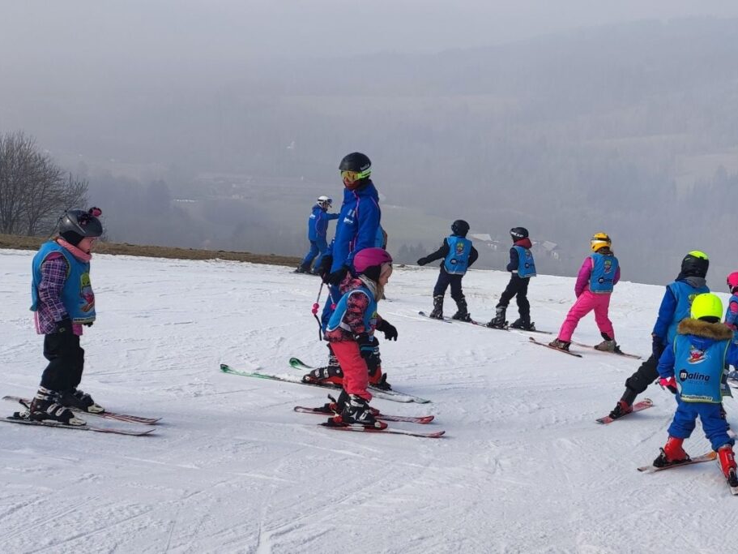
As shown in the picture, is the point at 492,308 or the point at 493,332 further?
the point at 492,308

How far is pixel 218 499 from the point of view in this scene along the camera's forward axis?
4793mm

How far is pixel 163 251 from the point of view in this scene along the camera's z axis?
86.7ft

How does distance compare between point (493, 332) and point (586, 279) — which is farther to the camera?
point (493, 332)

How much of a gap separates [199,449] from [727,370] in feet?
13.4

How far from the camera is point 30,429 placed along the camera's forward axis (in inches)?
234

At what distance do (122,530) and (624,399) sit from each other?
5.19m

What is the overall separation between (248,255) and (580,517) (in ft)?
75.6

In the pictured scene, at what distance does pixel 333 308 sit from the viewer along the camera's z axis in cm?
805

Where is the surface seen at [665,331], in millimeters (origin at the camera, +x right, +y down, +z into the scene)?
(2845, 521, 7278)

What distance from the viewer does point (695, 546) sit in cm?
466

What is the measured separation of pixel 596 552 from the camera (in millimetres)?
4442

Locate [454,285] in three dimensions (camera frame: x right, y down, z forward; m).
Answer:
(1.62, 0.15, 14.54)

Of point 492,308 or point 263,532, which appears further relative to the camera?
point 492,308

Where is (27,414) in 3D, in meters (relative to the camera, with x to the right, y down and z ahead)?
(-2.72, 1.10, 6.16)

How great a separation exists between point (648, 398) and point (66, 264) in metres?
6.41

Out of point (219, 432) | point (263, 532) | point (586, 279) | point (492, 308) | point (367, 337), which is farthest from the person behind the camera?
point (492, 308)

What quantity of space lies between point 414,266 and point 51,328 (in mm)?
23654

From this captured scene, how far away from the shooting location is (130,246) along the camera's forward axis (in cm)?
2663

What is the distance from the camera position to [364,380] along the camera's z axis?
658 centimetres

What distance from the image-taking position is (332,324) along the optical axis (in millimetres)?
6572

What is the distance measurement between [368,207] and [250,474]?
10.3ft

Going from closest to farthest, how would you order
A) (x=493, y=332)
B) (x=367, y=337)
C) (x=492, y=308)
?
(x=367, y=337) < (x=493, y=332) < (x=492, y=308)
